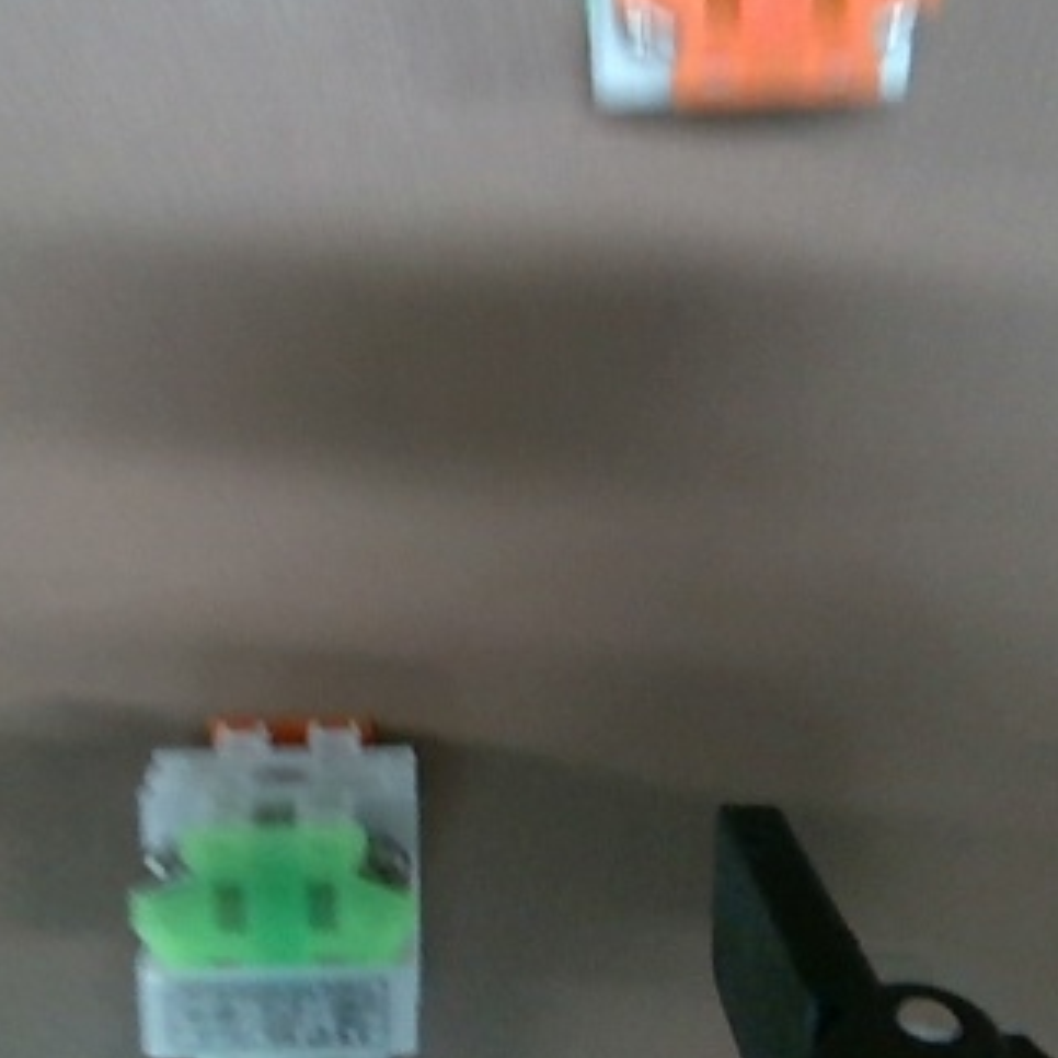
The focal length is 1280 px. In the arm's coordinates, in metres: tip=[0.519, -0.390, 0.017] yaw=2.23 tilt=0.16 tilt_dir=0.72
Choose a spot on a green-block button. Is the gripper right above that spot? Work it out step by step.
Green-block button: pixel (274, 947)
Spot straight below the gripper: (344, 828)
Gap right in the image ≈ -0.009 m
Gap up in the image ≈ -0.015 m
Image right, in the arm's axes = (cos(yaw), sin(yaw)) = (cos(2.23), sin(2.23)) = (-0.612, 0.790)
Image up, in the arm's axes = (-sin(yaw), cos(yaw)) = (-0.790, -0.612)
Move = gap right * image right + gap up * image up = -0.009 * (-0.612, 0.790) + (-0.015) * (-0.790, -0.612) = (0.017, 0.002) m
Target = tip + move = (0.519, -0.390) + (0.017, 0.002) = (0.536, -0.388) m
Length of the move = sqrt(0.017^2 + 0.002^2) = 0.017 m
Lined up (within 0.02 m)? 0.017 < 0.02, so yes
